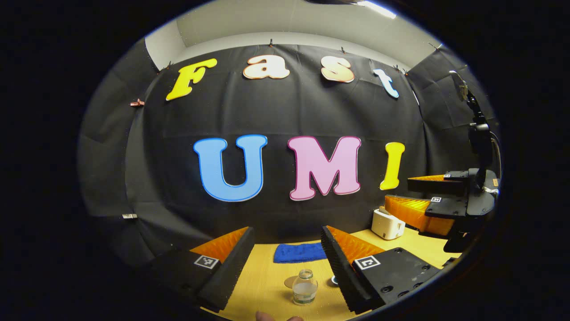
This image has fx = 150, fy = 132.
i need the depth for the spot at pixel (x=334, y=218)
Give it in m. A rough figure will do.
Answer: Close to 0.67 m.
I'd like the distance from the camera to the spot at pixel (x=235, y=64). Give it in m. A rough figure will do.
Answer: It's about 0.56 m away.
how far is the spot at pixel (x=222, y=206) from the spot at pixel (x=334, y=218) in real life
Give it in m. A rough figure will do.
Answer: Estimated: 0.56 m.
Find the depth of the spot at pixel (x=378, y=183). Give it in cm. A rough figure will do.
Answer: Around 68 cm.
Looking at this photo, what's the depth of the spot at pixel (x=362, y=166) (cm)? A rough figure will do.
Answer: It's 66 cm away.
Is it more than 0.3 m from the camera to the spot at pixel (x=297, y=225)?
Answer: yes
